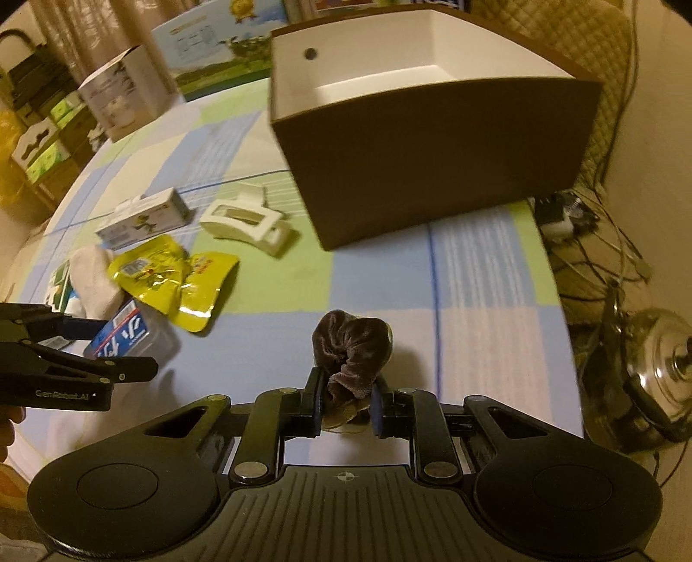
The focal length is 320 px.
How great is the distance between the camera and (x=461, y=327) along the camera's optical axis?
19.5cm

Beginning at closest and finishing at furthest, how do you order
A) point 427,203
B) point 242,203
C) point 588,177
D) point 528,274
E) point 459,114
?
point 459,114 < point 528,274 < point 427,203 < point 242,203 < point 588,177

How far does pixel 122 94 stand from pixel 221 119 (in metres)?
0.301

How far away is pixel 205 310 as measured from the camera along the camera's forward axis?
0.230 metres

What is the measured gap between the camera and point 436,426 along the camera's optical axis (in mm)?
74

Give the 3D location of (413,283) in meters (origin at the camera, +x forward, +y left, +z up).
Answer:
(0.219, -0.047, 0.011)

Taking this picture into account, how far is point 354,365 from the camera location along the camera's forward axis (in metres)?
0.123

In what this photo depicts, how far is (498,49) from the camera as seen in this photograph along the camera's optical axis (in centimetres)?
24.2

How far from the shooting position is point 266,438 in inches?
2.69

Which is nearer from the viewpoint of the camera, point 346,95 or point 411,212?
point 411,212

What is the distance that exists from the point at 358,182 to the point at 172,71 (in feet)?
1.933

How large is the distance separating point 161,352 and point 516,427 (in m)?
0.242

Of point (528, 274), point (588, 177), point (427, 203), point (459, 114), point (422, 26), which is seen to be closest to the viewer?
point (459, 114)

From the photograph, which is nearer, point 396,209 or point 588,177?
point 396,209

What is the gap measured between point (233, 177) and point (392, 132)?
23.2cm

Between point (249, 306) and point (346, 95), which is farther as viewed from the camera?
point (346, 95)

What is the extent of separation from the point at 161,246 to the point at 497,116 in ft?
0.968

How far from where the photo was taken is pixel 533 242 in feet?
0.709

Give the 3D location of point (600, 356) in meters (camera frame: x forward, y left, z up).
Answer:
(0.390, -0.403, -0.090)

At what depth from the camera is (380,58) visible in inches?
15.30

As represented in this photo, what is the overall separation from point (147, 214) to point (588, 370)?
66.1 centimetres

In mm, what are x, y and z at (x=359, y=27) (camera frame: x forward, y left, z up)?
(340, -21, 385)

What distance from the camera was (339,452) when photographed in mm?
169
